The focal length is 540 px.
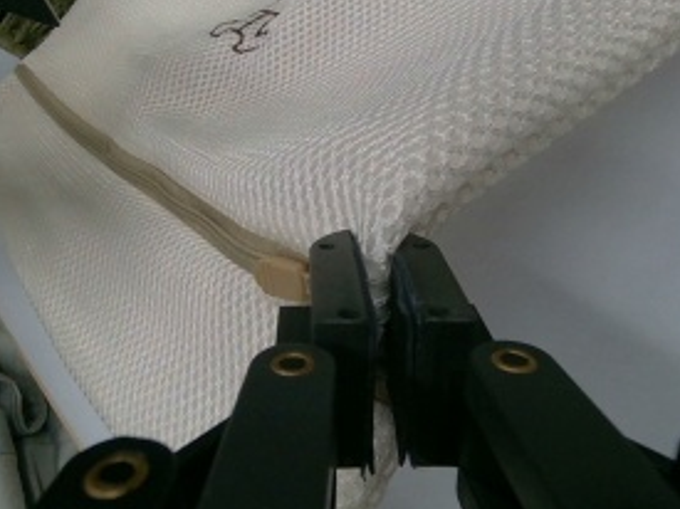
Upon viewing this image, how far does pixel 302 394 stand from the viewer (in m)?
0.06

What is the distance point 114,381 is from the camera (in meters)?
0.19

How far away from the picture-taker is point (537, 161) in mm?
200

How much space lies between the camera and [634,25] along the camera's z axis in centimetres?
14.1

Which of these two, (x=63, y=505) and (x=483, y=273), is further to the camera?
(x=483, y=273)

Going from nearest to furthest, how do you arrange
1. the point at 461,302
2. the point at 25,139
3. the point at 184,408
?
the point at 461,302 → the point at 184,408 → the point at 25,139

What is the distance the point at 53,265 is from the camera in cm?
24.6

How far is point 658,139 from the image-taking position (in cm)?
18.7

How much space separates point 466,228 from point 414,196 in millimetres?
92

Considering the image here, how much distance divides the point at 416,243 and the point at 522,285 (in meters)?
0.09

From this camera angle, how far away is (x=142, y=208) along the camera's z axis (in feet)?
0.72

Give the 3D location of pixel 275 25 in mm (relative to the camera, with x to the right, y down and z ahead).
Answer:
(-28, -100, 230)

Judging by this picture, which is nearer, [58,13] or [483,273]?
[483,273]

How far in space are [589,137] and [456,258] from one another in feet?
0.21

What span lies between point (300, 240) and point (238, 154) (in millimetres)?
57

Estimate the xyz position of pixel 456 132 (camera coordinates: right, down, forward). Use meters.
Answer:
(0.026, -0.027, 0.120)

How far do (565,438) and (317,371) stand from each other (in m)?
0.03

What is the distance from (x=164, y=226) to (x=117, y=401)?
6.6cm

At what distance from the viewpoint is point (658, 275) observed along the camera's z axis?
171 mm

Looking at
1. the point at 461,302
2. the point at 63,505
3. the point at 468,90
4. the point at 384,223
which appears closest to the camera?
the point at 63,505

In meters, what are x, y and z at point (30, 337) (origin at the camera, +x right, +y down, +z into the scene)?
(-0.156, 0.042, 0.267)

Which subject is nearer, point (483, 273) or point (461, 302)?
point (461, 302)

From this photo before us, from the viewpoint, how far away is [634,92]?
0.642ft
